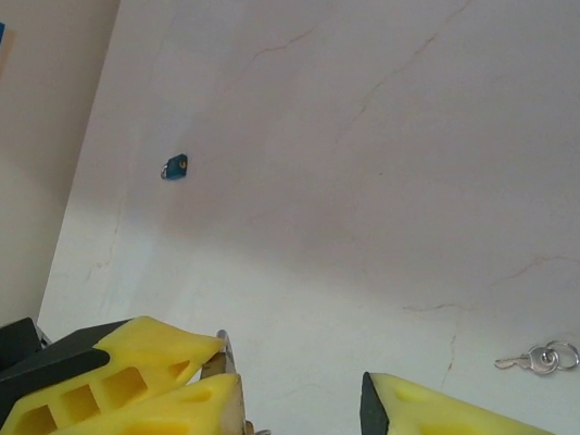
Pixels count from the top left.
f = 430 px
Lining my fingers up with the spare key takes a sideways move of 0.12 m to the right.
